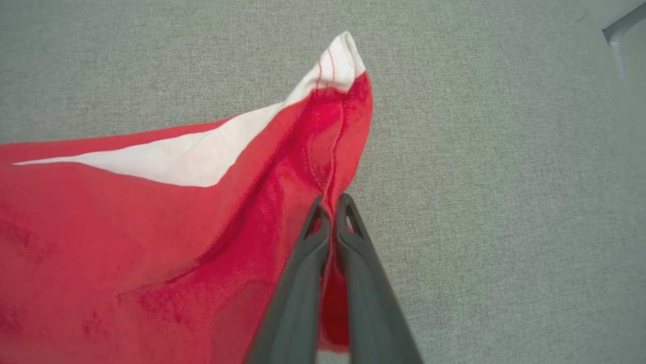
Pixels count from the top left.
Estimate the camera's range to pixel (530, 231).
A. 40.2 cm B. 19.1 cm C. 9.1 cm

B.

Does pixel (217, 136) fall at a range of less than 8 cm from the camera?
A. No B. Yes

A.

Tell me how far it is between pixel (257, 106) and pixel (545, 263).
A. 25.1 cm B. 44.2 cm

A.

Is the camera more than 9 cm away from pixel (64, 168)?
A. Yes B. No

A.

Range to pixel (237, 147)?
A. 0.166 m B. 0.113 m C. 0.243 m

A.

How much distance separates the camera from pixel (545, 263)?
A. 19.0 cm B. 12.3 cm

A.

